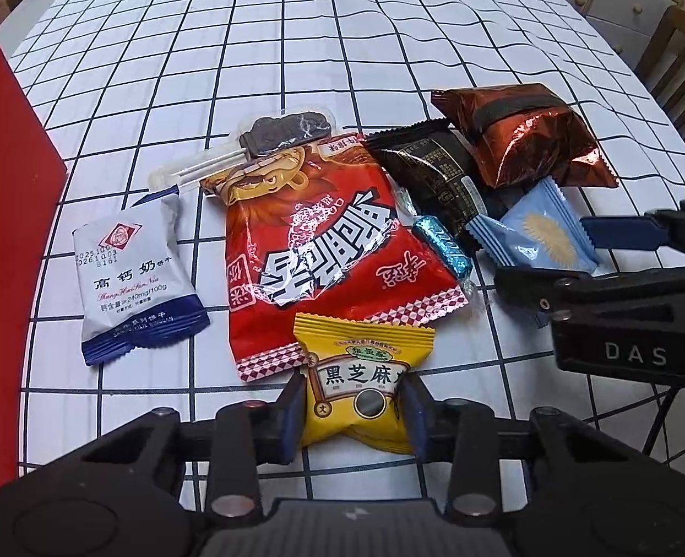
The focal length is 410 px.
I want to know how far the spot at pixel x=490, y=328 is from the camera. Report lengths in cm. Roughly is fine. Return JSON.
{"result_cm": 19}
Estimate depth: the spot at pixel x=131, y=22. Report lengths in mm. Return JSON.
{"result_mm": 308}
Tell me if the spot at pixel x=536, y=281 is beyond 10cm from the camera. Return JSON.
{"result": true}
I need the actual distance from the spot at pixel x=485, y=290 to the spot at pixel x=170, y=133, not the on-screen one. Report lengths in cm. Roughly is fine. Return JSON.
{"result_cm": 21}
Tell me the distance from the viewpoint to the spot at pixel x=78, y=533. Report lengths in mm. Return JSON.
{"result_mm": 45}
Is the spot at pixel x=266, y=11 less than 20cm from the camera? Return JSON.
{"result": false}
